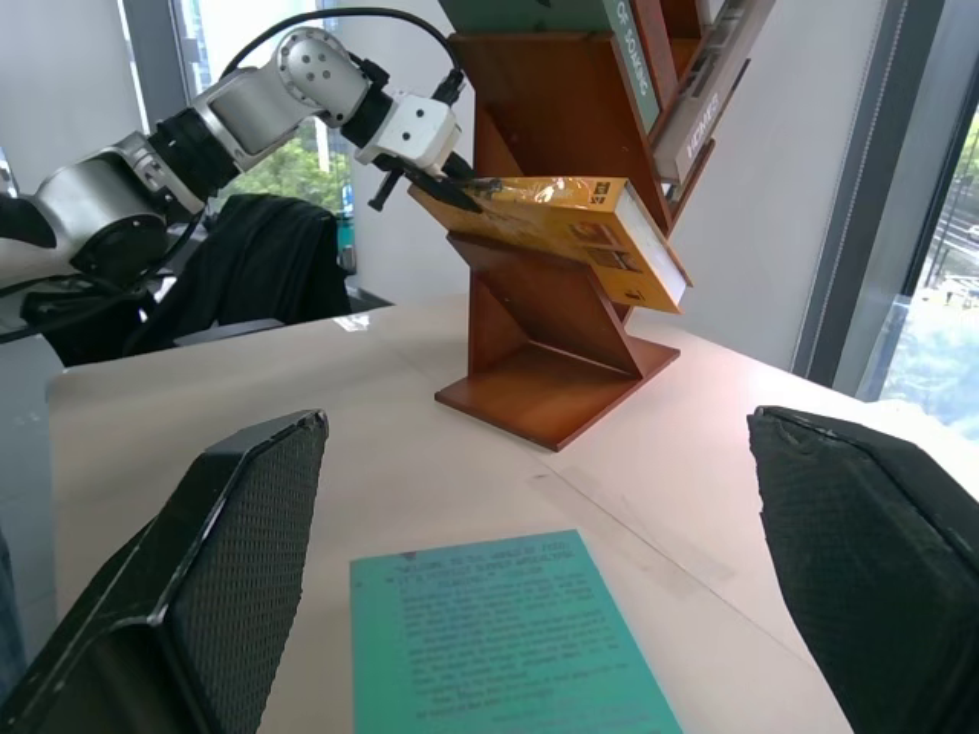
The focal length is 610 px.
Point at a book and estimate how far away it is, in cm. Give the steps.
Position in the image: (497, 635)
Edges: (352, 632), (629, 632)
Size in pixels = 629 - 352 = 277 px
True size ≈ 16.2 cm
Depth = focal length * true size / size in pixels = 610 * 16.2 / 277 = 35.7 cm
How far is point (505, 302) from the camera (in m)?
0.68
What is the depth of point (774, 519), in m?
0.09
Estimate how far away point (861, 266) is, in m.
0.84
